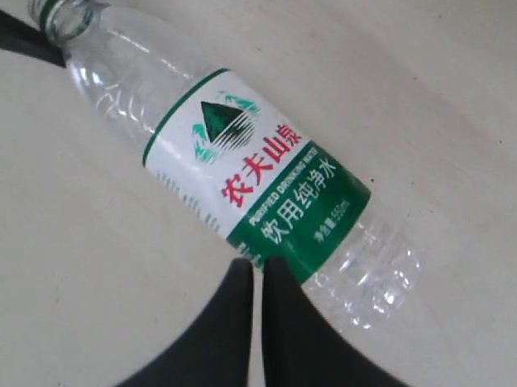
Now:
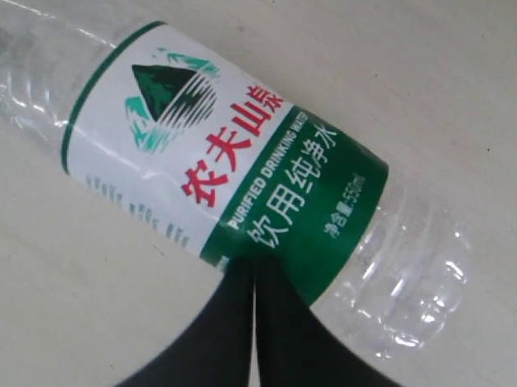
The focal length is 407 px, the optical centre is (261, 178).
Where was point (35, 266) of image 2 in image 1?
[147, 216]
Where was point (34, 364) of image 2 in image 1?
[139, 289]
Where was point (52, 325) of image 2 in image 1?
[156, 261]
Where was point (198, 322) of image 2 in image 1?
on the gripper
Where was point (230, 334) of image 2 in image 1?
on the gripper
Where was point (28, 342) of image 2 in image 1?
[136, 273]
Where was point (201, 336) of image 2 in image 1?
on the gripper
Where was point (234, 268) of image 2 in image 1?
on the gripper
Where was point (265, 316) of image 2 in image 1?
on the gripper
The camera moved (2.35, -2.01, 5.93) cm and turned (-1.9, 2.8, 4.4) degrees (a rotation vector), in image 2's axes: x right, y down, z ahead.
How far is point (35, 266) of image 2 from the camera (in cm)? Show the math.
In image 1: (147, 216)
Lens distortion: small
Without the rotation = (147, 216) rotated by (1.9, -2.8, -4.4) degrees = (128, 212)
Disparity in x = 128 - 35 = 93 px
Pixels from centre = 128 - 261 = -133 px
Depth = (focal length × move right - pixels from centre × move ahead) / disparity = (407 × 2.35 - (-133) × 5.93) / 93 = (956.45 - (-788.69)) / 93 = 1745.14 / 93 = 18.8 cm
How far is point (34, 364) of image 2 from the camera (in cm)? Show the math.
In image 1: (139, 289)
Lens distortion: small
Without the rotation = (139, 289) rotated by (1.9, -2.8, -4.4) degrees = (127, 286)
Disparity in x = 127 - 34 = 93 px
Pixels from centre = 127 - 261 = -134 px
Depth = (focal length × move right - pixels from centre × move ahead) / disparity = (407 × 2.35 - (-134) × 5.93) / 93 = (956.45 - (-794.62)) / 93 = 1751.07 / 93 = 18.8 cm
